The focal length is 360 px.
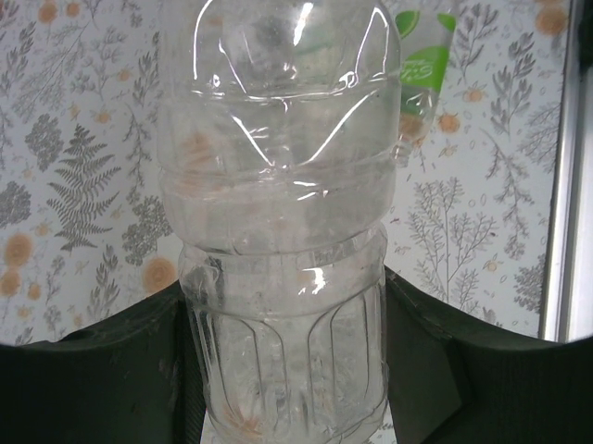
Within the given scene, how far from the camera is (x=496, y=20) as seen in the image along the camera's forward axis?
1.213 ft

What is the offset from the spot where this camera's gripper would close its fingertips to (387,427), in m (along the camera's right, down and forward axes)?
(0.087, 0.173, 0.187)

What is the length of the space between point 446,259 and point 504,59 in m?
0.212

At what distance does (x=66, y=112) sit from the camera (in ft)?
1.496

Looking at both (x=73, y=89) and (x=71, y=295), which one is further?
(x=73, y=89)

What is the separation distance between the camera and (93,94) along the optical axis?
1.482ft

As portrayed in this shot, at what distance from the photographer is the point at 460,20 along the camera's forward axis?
37.7 cm

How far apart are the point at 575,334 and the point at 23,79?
692 mm

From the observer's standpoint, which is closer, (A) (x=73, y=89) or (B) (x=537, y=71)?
(B) (x=537, y=71)

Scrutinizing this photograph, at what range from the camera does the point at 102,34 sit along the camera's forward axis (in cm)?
46.2

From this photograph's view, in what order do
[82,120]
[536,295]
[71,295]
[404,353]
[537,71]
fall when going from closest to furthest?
[404,353], [536,295], [537,71], [71,295], [82,120]

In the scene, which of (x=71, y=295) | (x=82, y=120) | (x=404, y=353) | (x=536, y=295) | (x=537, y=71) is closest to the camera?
(x=404, y=353)

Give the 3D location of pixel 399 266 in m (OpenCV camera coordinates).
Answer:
(0.104, 0.043, 0.354)

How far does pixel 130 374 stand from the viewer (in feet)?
0.230

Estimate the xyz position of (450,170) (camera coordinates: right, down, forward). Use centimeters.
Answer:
(15.6, -5.2, 35.8)

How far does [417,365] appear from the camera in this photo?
88 millimetres

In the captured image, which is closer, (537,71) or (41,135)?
(537,71)

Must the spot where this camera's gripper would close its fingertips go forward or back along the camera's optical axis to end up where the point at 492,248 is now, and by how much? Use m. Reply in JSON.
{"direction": "forward", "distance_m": 0.191}

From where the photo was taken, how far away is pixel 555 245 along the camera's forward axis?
331 mm

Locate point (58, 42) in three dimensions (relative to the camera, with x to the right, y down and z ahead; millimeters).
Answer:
(-309, -239, 474)

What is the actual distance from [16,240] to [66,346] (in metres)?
0.483

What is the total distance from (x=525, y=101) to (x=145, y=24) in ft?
1.463

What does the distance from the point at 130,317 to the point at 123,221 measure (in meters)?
0.366

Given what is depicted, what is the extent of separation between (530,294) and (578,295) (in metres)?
0.039

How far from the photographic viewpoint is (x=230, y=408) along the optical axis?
3.32 inches

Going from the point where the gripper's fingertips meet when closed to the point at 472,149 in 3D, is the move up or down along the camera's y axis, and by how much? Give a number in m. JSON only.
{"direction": "up", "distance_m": 0.091}

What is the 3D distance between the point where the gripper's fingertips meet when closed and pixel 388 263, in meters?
0.228
